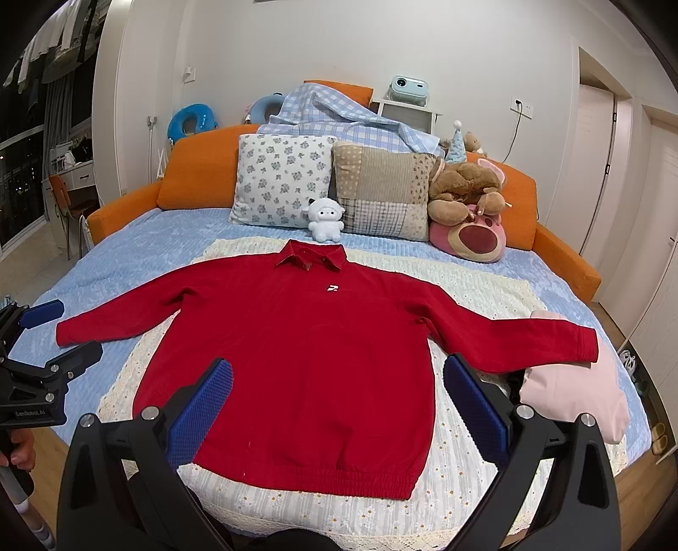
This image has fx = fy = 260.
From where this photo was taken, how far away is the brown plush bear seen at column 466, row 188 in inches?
35.4 in
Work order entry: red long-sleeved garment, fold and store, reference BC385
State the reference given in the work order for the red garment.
BC385
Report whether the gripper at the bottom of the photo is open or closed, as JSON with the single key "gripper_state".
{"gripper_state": "open"}
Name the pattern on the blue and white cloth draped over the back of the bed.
Checked (gingham)
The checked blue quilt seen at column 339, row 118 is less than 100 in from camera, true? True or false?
true
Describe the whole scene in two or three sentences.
A red long-sleeved collared jacket or shirt is spread out on a bed with light blue and pale patterned covers. Pillows, plush toys and orange cushions line the back of the bed, with a small boxy device on a white stand behind them. Black gripper arms with blue pads reach in from the bottom of the photo, and another black device is at the left edge.
